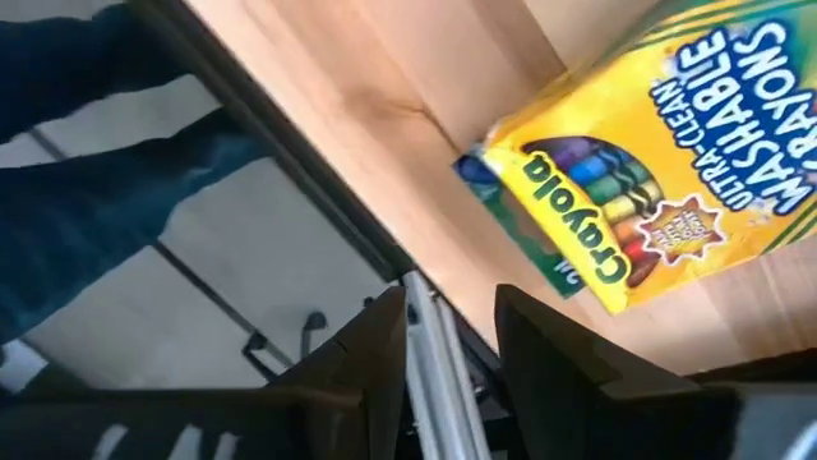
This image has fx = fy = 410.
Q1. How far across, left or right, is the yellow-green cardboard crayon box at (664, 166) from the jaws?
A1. Around 6.0cm to the right.

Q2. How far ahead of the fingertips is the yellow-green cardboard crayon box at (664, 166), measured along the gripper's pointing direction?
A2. 2.0cm ahead.

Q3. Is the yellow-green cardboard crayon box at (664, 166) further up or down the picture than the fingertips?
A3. In the picture, the yellow-green cardboard crayon box at (664, 166) appears further up.

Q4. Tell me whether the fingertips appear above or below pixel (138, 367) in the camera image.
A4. The fingertips appear above pixel (138, 367) in the camera image.

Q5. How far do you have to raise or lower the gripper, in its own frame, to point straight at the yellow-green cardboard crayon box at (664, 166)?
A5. Jog 3.1cm up.

